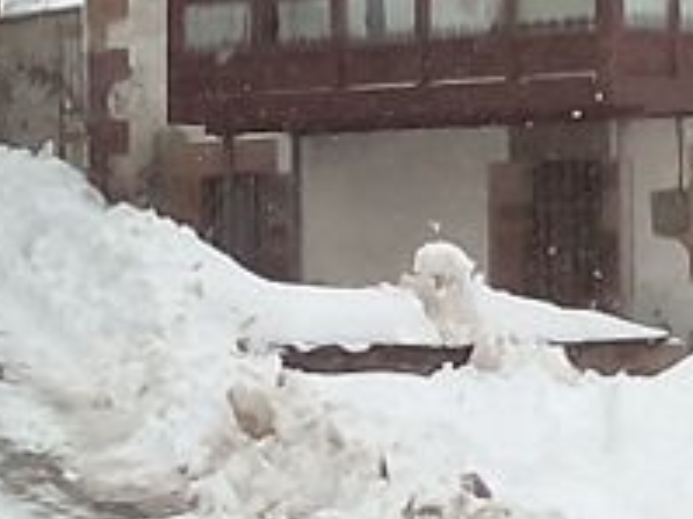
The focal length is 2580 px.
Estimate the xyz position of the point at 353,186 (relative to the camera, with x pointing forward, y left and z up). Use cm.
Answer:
(2389, -6, 67)

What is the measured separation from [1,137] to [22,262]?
564 cm

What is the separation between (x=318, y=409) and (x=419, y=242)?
27.7 feet

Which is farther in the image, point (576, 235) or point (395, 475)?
point (576, 235)

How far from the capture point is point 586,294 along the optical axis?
2335 cm

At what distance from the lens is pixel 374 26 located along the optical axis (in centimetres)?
2234

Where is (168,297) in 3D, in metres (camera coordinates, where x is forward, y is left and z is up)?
(19.94, 1.37, -0.30)

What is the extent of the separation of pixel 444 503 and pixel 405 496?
483 millimetres

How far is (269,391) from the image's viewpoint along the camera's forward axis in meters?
15.7

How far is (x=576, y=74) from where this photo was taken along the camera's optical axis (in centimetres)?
2144

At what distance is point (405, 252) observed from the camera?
23.8m

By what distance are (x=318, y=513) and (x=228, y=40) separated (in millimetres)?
9719

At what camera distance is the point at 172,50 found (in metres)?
23.4

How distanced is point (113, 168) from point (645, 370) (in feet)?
18.8

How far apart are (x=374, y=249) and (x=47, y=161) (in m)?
3.46

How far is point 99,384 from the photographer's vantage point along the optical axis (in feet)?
60.4

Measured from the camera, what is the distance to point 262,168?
24.1 m

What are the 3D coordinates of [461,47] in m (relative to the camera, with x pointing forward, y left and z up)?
(21.98, -0.96, 1.79)

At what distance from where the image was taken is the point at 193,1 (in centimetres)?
2324
